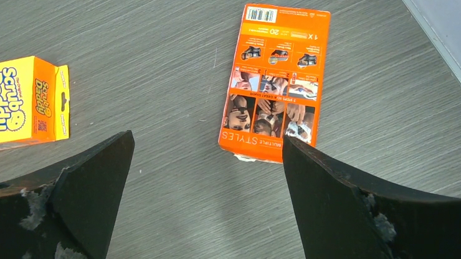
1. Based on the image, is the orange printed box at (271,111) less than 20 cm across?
Yes.
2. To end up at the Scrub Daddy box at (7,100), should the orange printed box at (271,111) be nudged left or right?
left
